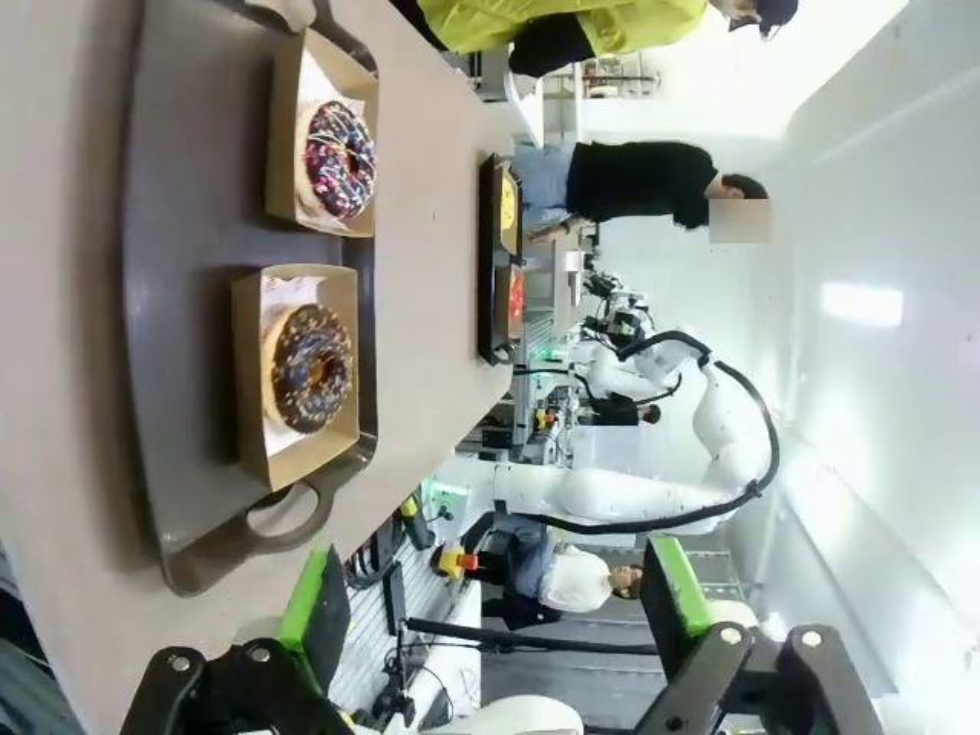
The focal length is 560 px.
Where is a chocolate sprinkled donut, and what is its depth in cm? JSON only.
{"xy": [311, 359], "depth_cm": 38.5}
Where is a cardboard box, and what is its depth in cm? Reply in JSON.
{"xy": [314, 450], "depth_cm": 40.6}
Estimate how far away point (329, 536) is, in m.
0.475
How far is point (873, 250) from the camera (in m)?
2.566
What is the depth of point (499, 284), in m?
0.992
